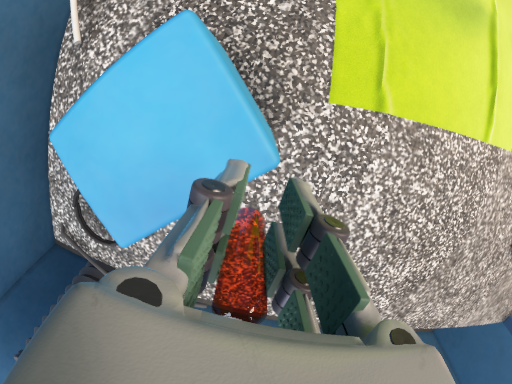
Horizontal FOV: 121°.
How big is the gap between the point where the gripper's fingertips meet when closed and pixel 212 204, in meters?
0.055

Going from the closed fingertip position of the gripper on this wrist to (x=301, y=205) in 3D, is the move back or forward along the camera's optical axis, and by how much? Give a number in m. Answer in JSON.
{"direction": "back", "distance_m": 0.025}

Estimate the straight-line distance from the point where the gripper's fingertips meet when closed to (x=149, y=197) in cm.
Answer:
11.8

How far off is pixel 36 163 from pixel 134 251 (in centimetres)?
131.2

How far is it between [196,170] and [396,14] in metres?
0.367

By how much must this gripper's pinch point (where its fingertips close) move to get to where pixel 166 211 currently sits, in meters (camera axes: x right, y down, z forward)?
(-0.079, 0.001, 0.075)

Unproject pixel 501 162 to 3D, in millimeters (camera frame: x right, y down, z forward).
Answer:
(536, -64, 329)

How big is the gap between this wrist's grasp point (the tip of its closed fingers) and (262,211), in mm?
252

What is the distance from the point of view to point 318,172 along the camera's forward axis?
13.90 inches

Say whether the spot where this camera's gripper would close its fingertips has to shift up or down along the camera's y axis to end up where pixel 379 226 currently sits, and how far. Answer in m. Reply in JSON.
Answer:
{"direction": "down", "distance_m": 0.045}

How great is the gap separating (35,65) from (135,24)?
3.885 feet

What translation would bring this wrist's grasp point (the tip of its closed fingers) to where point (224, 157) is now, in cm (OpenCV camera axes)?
(-2.4, -4.3, 5.6)

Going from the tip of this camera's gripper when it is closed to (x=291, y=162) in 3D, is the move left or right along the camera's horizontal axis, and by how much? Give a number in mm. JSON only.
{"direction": "right", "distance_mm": 52}

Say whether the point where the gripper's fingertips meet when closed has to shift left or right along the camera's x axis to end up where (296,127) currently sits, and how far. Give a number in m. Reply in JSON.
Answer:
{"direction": "right", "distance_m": 0.057}

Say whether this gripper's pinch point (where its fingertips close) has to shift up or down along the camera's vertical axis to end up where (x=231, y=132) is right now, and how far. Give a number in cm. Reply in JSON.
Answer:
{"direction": "up", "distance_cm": 6.1}

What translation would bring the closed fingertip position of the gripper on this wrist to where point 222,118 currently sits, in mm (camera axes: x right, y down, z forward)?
(-25, -71, 44)

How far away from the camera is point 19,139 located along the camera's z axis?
0.847 metres

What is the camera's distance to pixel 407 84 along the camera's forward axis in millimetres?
294

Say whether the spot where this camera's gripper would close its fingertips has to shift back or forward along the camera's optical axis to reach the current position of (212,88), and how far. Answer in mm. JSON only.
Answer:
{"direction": "forward", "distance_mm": 36}

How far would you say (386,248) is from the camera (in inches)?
15.96
